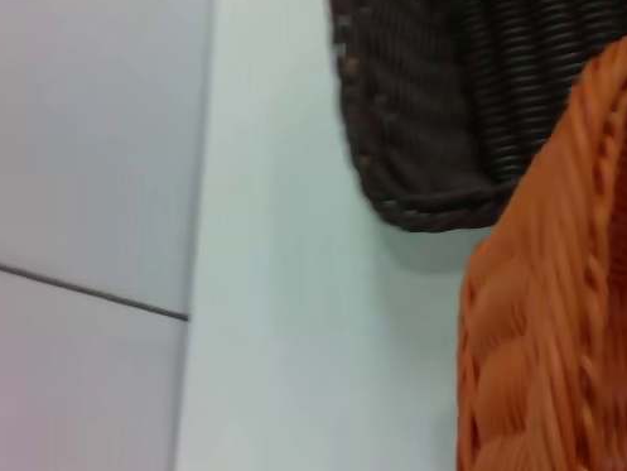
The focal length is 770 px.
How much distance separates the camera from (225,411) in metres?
0.465

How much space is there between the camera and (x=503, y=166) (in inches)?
14.78

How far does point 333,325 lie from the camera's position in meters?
0.434

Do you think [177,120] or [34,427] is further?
[177,120]

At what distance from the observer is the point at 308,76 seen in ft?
1.615

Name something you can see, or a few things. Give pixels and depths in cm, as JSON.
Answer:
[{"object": "brown basket", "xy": [476, 70], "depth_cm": 40.1}]

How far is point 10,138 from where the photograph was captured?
0.398 metres

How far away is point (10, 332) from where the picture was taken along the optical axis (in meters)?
0.379

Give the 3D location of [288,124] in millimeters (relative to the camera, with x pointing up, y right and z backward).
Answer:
(71, -16, -491)

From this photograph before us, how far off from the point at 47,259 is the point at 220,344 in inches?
4.72

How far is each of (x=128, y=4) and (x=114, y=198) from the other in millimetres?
127

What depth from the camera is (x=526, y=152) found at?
1.224 ft

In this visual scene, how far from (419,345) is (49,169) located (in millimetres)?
217

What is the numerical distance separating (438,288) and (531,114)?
0.102 meters

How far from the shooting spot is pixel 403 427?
39.5 cm

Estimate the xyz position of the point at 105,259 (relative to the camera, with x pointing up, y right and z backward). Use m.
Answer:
(-0.014, -0.117, -0.439)
